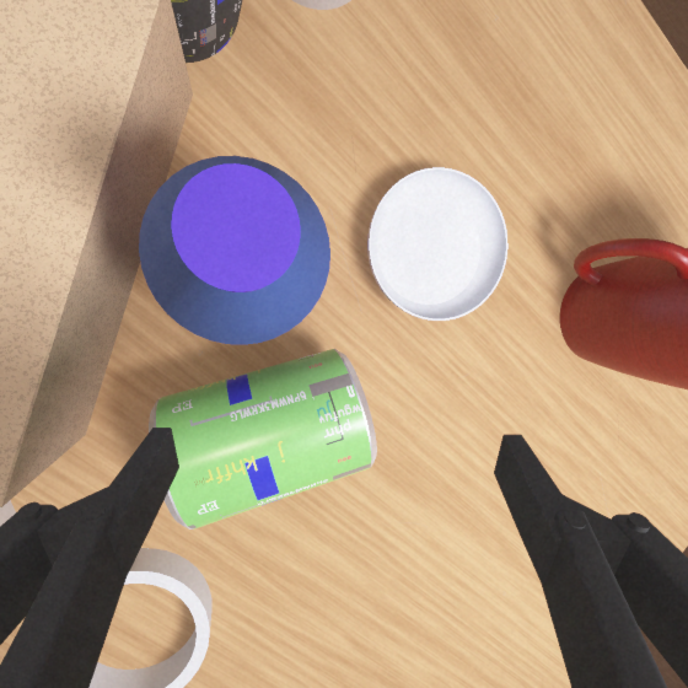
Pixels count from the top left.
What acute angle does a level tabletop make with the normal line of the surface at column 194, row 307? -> 30°.
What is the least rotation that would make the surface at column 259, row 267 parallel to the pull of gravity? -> 90°.
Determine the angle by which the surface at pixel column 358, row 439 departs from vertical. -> 80°.
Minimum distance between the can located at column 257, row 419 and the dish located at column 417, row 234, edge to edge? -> 1.9 inches.
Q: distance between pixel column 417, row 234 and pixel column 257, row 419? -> 6.5 inches.
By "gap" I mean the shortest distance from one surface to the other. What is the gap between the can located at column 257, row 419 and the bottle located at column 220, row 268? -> 0.9 inches.
